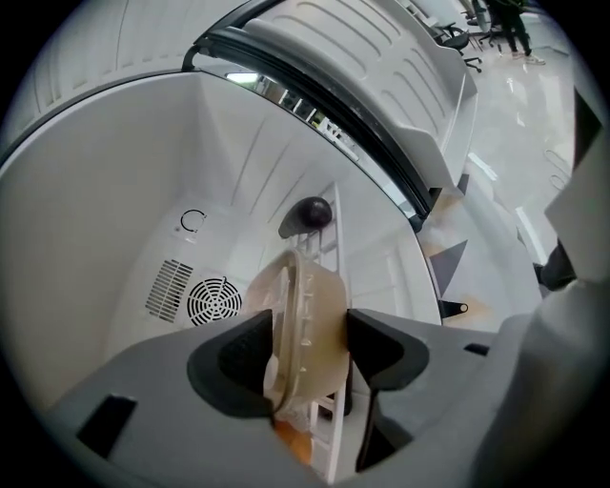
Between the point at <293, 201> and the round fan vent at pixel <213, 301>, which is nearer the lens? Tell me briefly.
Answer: Pretty sure it's the round fan vent at pixel <213, 301>.
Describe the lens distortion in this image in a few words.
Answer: Strong fisheye distortion with dark corners
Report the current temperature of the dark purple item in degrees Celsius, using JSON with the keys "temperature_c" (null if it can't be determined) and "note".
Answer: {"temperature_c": null, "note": "The temperature can't be told from a photo."}
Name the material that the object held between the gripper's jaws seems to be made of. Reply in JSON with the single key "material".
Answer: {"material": "plastic"}
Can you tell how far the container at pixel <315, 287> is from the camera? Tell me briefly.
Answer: Maybe 88 mm.
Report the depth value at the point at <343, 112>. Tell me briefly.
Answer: Approximately 131 mm.
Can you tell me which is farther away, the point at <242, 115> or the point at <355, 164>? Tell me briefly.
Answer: The point at <355, 164> is further.
